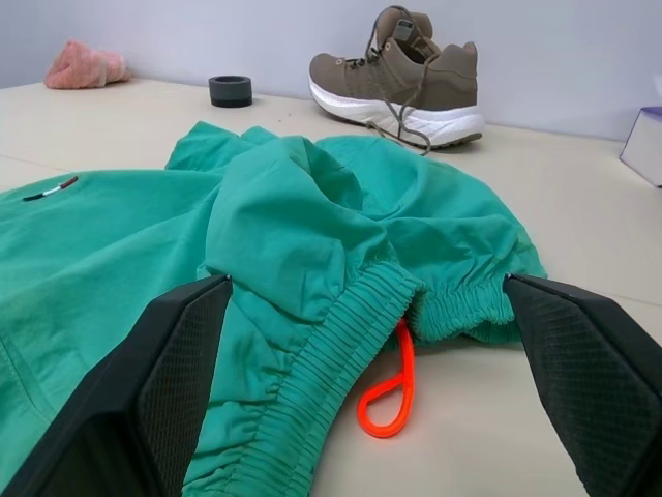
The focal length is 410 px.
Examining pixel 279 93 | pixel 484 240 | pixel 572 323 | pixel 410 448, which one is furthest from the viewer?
pixel 279 93

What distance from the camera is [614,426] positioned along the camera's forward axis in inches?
2.54

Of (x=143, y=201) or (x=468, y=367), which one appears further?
(x=143, y=201)

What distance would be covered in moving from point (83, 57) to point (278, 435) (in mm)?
737

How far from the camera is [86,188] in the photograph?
0.973ft

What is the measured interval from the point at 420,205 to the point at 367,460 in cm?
15.9

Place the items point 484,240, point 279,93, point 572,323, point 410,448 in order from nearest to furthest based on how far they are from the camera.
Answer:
point 572,323 < point 410,448 < point 484,240 < point 279,93

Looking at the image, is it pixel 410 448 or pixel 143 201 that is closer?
pixel 410 448

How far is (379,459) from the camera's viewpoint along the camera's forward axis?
15.3 centimetres

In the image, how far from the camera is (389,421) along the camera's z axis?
0.168 m

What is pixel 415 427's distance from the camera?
0.165 meters

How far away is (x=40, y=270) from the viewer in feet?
0.741

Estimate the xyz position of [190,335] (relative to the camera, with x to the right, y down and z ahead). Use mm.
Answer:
(-25, 16, 77)

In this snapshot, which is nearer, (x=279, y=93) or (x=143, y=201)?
(x=143, y=201)

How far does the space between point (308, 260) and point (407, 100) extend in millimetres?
349

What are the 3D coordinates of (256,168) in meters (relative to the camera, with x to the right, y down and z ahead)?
(-0.035, -0.041, 0.207)

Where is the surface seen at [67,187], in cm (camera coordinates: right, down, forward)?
(-18.9, -4.5, 29.7)

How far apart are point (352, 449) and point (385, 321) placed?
0.053 m

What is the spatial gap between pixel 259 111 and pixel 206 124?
0.845ft

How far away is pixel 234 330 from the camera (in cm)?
16.2

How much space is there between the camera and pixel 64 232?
0.262 meters

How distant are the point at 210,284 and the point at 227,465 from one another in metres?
0.076

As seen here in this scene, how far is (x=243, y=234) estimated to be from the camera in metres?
0.182
